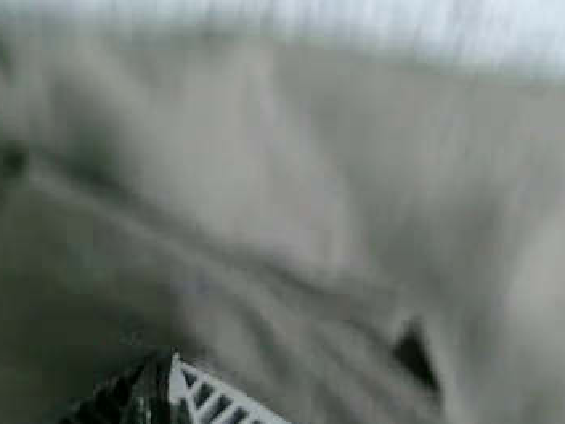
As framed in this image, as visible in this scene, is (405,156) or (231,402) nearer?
(231,402)

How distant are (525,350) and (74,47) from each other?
102mm

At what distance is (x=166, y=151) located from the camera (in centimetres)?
13.3

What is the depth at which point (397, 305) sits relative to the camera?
144 millimetres

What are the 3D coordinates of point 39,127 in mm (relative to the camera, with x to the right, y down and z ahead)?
(-43, -15, 126)

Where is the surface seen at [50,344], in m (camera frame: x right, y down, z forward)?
(-0.042, 0.024, 0.128)

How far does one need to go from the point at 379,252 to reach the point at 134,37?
0.206ft

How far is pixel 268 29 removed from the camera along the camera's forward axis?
144 millimetres

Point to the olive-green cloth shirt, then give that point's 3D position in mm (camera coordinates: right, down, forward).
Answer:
(406,172), at (24, -7, 146)

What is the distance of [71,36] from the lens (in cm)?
13.3

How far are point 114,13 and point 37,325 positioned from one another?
0.061 metres

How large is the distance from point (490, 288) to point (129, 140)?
0.075 meters

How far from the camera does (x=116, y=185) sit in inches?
5.16

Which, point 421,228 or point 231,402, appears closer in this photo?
point 231,402

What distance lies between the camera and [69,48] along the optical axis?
5.10 inches

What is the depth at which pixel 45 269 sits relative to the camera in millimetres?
127

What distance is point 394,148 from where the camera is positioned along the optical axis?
146mm
